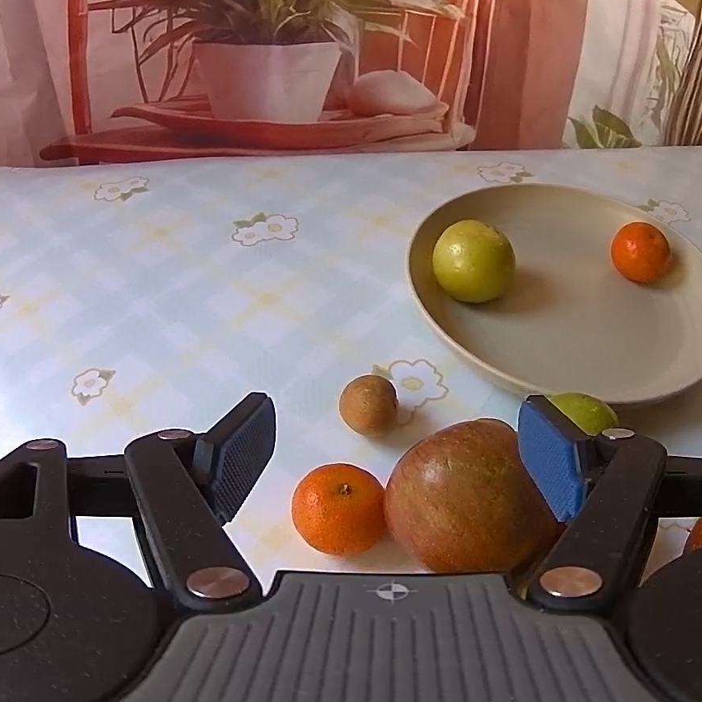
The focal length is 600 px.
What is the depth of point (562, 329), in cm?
32.8
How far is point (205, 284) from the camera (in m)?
0.351
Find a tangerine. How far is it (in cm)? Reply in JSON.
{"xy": [338, 507], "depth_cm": 20.9}
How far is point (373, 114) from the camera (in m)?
0.588
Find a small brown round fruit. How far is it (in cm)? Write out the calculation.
Position in the image: (367, 402)
Edges: (361, 376), (376, 438)
Size in the image = sqrt((376 - 361)^2 + (438 - 376)^2) = 64 px
True size ≈ 2.9 cm
Depth = focal length * true size / size in the image = 600 * 2.9 / 64 = 27.2 cm
